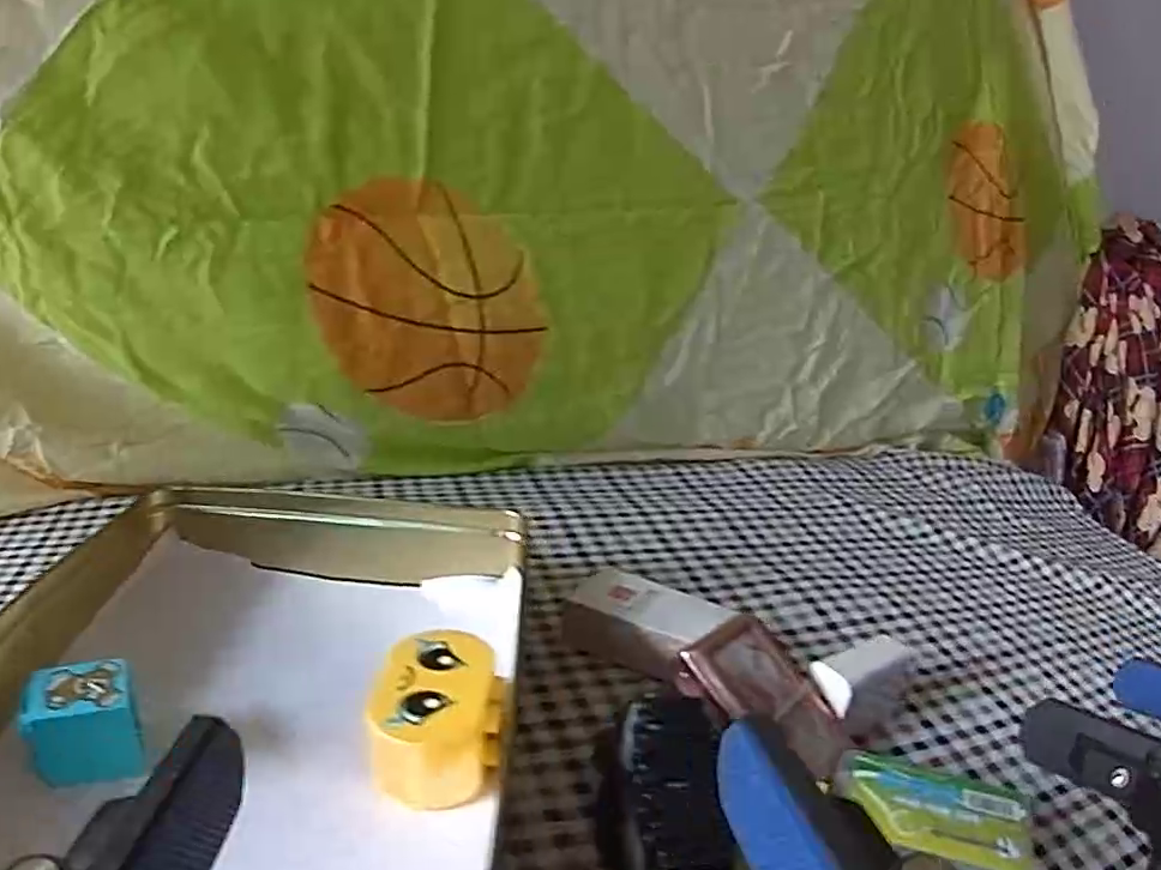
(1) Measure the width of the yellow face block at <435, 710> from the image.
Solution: 4.3 cm
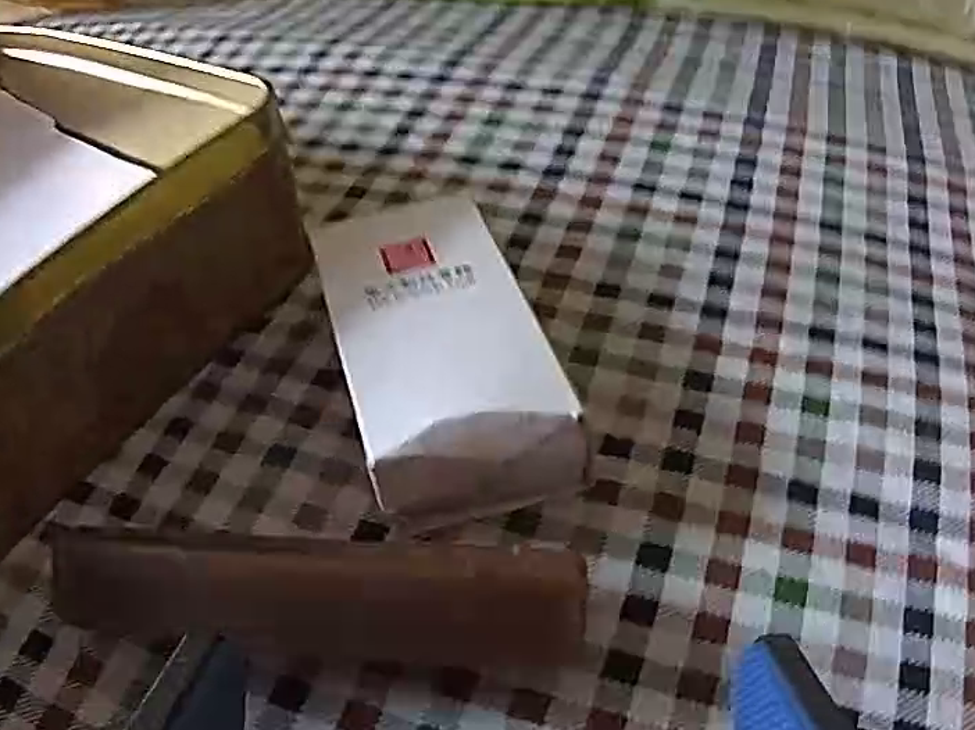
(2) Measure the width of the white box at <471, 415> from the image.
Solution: 3.8 cm
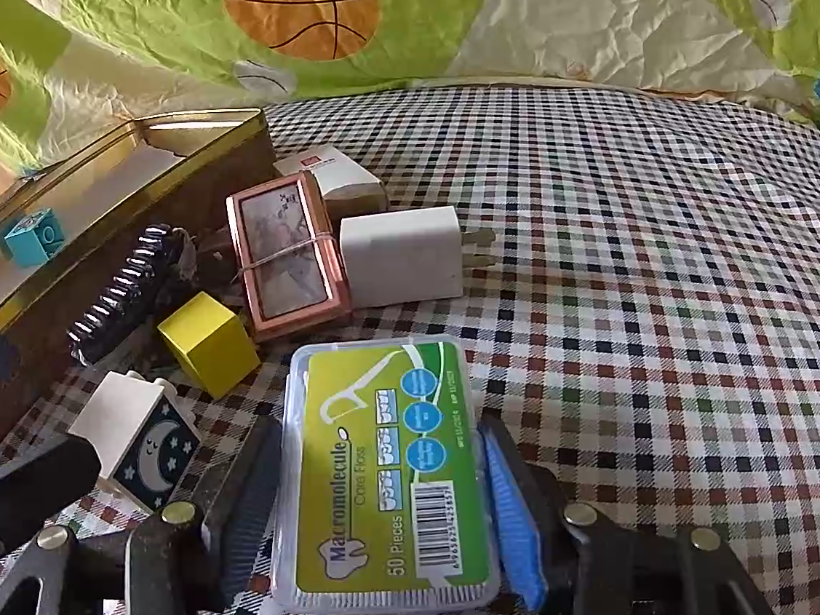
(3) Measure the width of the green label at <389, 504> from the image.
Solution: 4.2 cm
